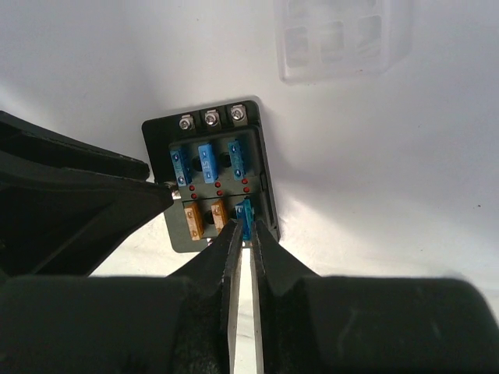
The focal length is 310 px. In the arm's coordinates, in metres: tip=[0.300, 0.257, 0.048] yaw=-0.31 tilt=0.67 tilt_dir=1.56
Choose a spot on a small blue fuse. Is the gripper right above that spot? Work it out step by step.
Small blue fuse: pixel (181, 167)
Spot straight below the gripper: (245, 218)
Offset right in the picture: about -0.034 m
Offset up in the picture: about 0.026 m
Picture right, in the arm's axes = (cos(yaw), sin(yaw)) = (cos(-0.31), sin(-0.31)) = (0.952, -0.305)
Picture up, in the arm's axes = (-sin(yaw), cos(yaw)) = (0.305, 0.952)
Move = offset right * picture right + offset up * picture up = -0.034 * (0.952, -0.305) + 0.026 * (0.305, 0.952) = (-0.024, 0.035) m
Target = tip + move = (0.300, 0.257) + (-0.024, 0.035) = (0.276, 0.292) m
Distance to move = sqrt((-0.024)^2 + 0.035^2) = 0.042 m
Lined up (within 0.02 m)? 0.042 >= 0.02, so no
